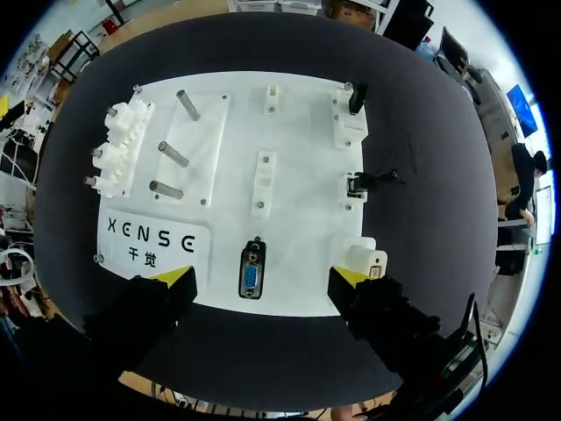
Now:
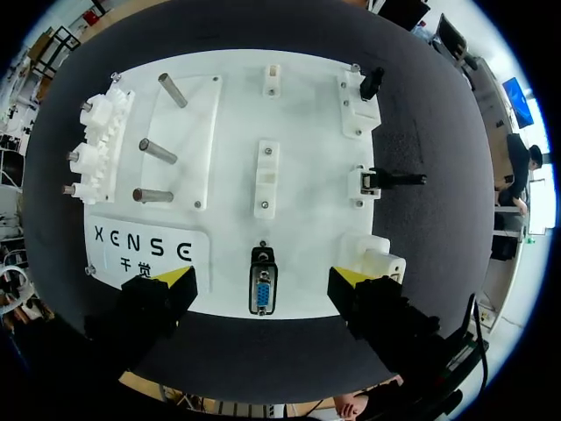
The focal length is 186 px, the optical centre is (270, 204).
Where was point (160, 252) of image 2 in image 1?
[167, 243]
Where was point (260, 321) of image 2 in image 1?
[257, 316]
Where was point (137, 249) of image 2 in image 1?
[145, 240]
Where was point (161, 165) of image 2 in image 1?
[175, 166]
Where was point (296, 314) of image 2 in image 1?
[288, 311]
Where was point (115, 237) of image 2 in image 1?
[127, 228]
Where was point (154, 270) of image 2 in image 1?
[159, 260]
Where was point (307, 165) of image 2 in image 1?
[300, 172]
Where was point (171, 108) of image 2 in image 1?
[186, 120]
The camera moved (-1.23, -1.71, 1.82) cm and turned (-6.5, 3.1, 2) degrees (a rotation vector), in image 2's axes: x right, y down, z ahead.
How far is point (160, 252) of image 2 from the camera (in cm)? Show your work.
Match in image 1: (167, 243)
Lens distortion: too large to triangulate
Depth ≈ 13.2 cm
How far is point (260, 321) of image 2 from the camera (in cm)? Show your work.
Match in image 1: (257, 316)
Lens distortion: too large to triangulate
Depth ≈ 14.6 cm
